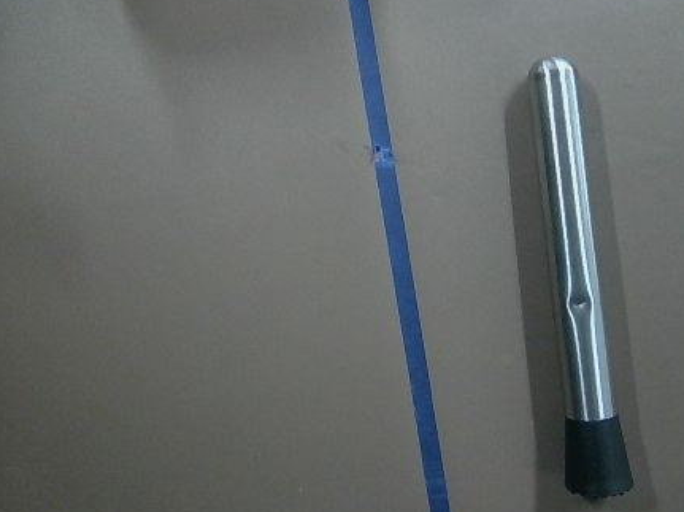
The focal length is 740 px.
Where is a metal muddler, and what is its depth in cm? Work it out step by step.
Location: (599, 473)
Opposite edges: (539, 62), (601, 497)
Size in the image = √((601 - 539)² + (497 - 62)²) = 439 px
Actual size ≈ 20.6 cm
Depth = focal length × actual size / size in the image = 740 × 20.6 / 439 = 34.7 cm
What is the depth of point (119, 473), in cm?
36.6
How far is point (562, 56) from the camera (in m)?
0.366
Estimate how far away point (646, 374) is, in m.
0.368
